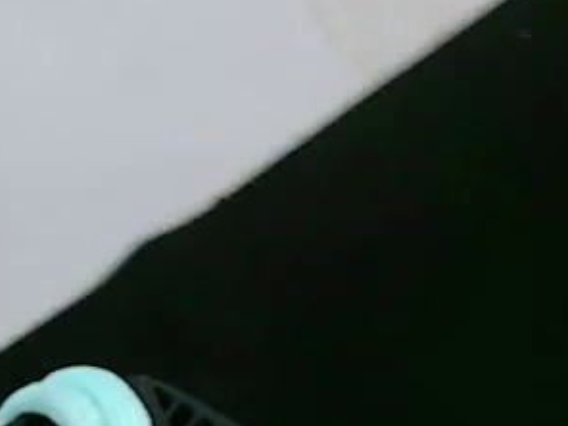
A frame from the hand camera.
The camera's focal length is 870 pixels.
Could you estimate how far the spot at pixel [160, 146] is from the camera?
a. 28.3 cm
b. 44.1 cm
a
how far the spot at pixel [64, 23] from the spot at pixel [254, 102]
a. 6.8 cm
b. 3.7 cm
a
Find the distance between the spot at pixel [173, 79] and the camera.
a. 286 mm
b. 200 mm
a
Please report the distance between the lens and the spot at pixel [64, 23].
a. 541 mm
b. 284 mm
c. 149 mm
b
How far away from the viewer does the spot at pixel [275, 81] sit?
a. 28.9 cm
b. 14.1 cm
a
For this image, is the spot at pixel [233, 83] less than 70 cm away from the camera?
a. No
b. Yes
b
